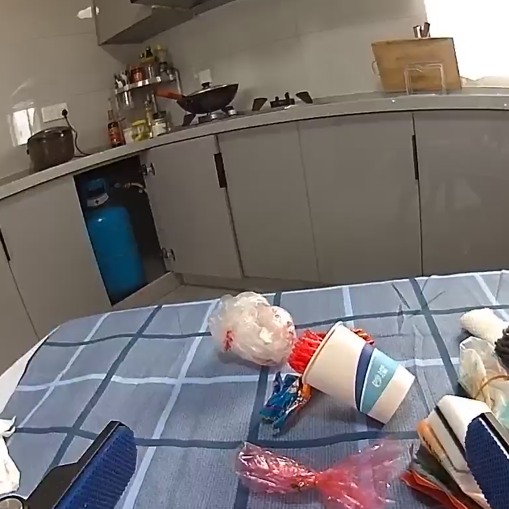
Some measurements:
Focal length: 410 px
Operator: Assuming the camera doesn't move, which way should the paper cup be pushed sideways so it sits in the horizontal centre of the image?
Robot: left
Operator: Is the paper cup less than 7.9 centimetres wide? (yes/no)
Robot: yes
